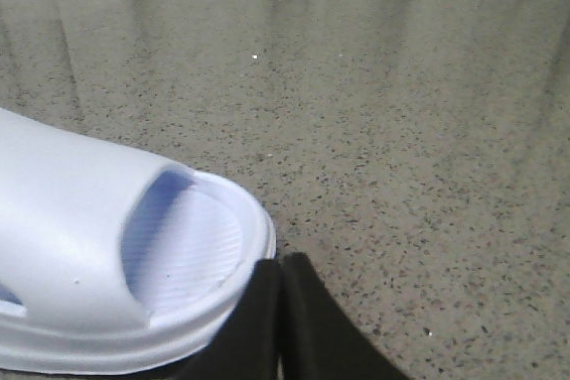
Along the gripper's pointing direction, the slipper at (x=108, y=255) lies ahead of the fingertips by 0.035 m.
Measured left/right from the fingertips, the slipper at (x=108, y=255) sits 0.054 m to the left.
